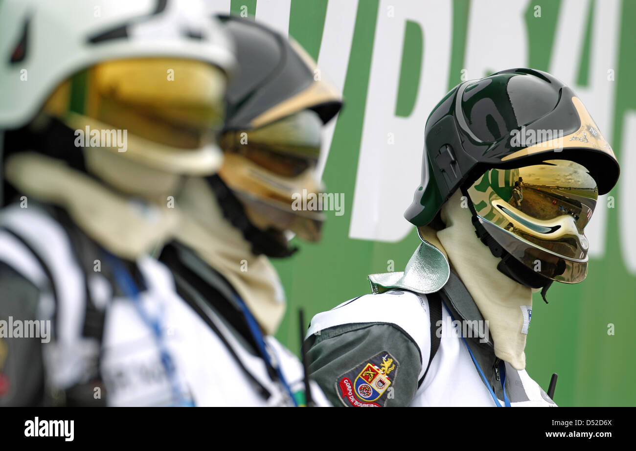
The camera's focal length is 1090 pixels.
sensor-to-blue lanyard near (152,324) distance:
46.8 in
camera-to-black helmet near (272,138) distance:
52.9 in
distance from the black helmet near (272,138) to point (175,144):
7.0 in
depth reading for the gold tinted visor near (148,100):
45.9 in
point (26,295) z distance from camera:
43.8 in
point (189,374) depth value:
48.1 in
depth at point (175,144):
47.1 in
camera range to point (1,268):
43.7 in
